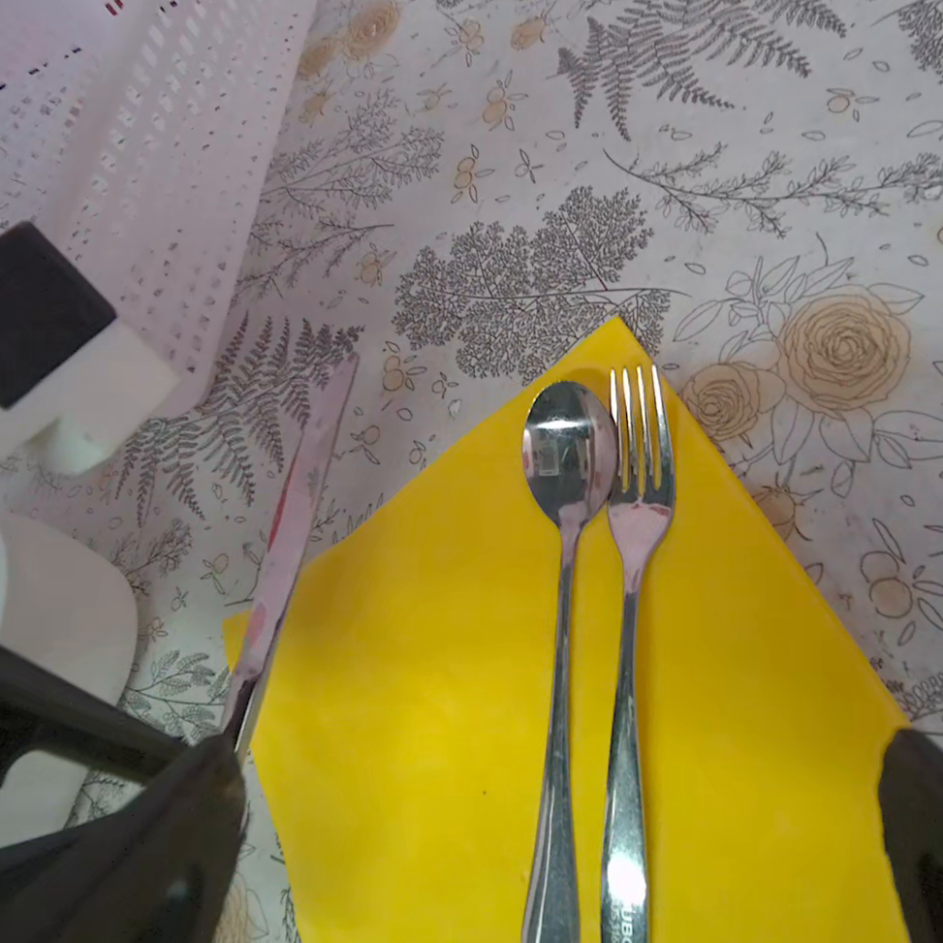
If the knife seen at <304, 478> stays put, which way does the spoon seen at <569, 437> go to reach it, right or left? left
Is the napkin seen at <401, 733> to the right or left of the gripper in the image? left
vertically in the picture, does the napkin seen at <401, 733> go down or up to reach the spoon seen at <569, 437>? up
